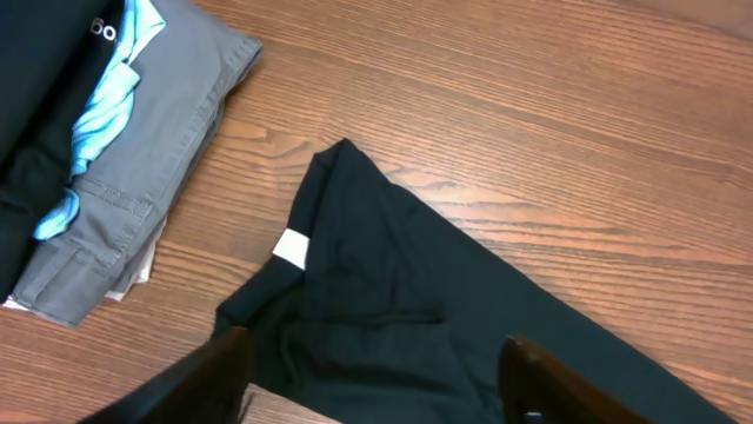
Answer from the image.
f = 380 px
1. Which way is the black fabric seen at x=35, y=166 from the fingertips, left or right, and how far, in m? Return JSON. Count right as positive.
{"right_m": -0.217}
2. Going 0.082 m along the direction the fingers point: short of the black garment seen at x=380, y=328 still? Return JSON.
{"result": true}
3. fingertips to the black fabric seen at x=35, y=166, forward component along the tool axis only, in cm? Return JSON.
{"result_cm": 15.8}
